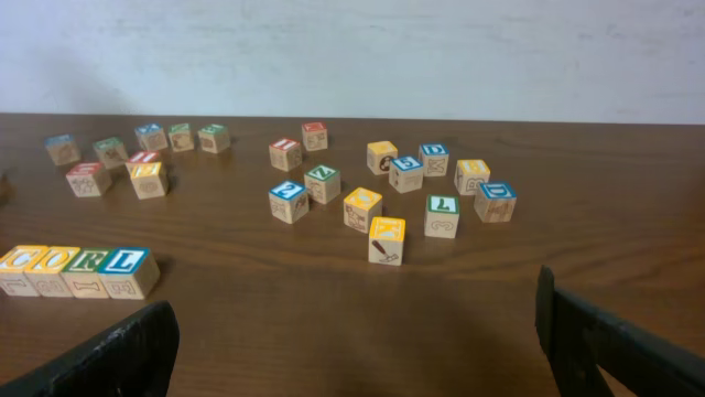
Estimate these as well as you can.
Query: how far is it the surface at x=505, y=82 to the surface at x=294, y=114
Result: Roughly 344 mm
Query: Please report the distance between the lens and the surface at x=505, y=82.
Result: Roughly 556 mm
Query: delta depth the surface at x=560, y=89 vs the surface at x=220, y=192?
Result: Roughly 130 mm
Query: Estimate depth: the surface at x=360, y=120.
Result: Roughly 598 mm
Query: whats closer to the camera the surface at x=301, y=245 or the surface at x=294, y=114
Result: The surface at x=301, y=245
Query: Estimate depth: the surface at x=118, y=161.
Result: Roughly 479 mm
